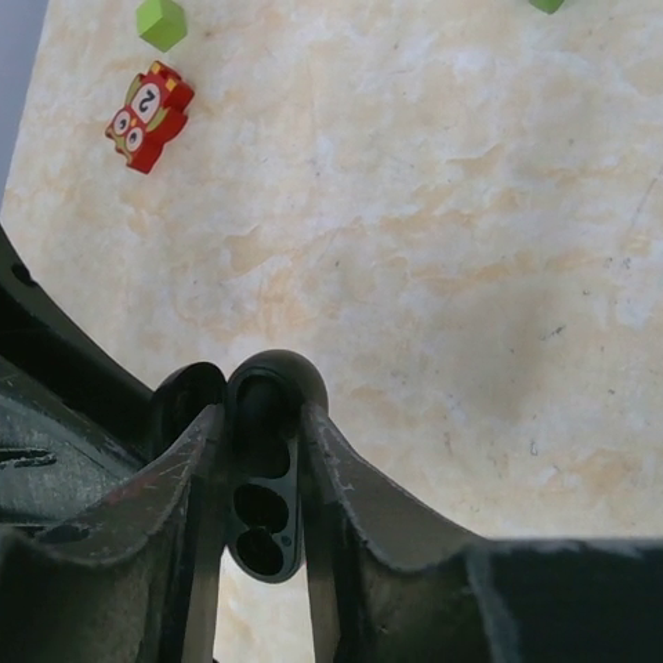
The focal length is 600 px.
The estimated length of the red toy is 0.068 m.
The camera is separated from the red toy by 0.423 m.
